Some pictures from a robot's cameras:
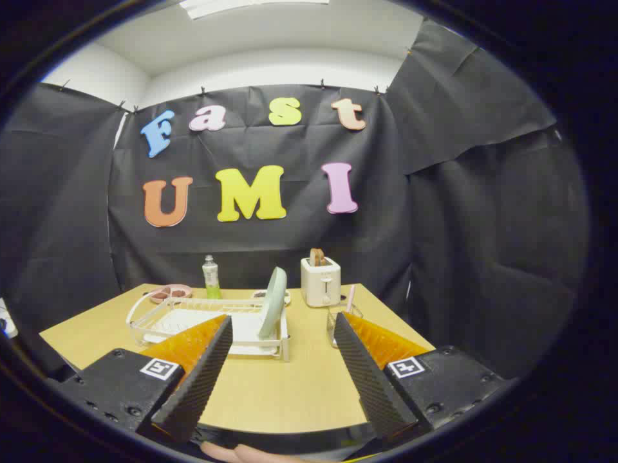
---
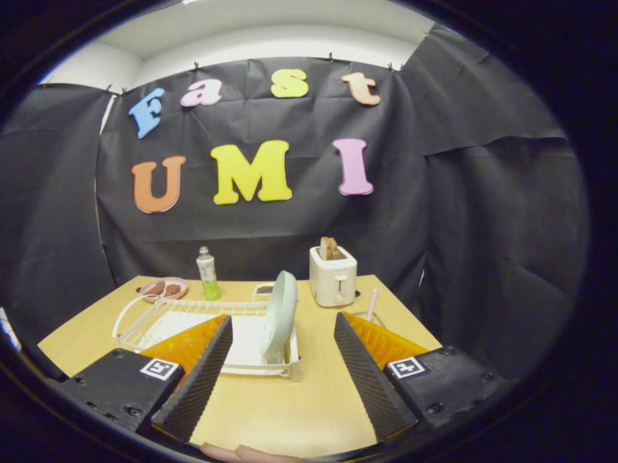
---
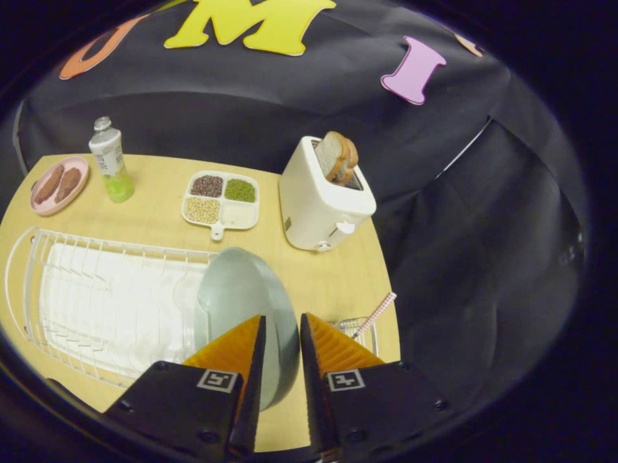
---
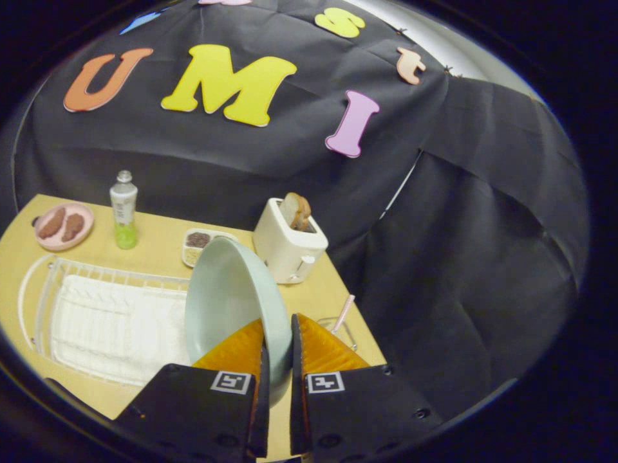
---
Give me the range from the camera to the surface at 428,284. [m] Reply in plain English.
Approximately 0.716 m.
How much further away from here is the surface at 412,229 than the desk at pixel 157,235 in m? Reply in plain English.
0.361 m farther.
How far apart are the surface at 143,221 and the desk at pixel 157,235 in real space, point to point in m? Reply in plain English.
My estimate is 0.092 m.
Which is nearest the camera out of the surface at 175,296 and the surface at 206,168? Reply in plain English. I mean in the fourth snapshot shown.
It's the surface at 175,296.
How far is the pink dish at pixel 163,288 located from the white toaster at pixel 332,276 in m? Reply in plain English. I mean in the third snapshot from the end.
About 0.615 m apart.
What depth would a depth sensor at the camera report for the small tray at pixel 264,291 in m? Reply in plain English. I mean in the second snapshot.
Around 0.680 m.
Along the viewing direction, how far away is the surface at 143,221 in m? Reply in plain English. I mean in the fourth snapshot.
I'd say 0.493 m.
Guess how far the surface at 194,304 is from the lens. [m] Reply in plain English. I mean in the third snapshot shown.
Roughly 0.280 m.
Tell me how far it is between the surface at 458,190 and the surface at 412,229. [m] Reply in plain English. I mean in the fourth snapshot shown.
Just about 0.294 m.
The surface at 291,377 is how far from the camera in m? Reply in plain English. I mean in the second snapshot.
I'd say 0.311 m.
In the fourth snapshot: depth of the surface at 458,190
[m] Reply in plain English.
Around 0.673 m.
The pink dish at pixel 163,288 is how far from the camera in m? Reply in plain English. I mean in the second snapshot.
Roughly 0.605 m.
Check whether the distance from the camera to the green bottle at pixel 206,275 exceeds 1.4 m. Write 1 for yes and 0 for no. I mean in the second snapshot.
0
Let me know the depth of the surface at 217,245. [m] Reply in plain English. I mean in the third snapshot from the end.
I'd say 0.827 m.
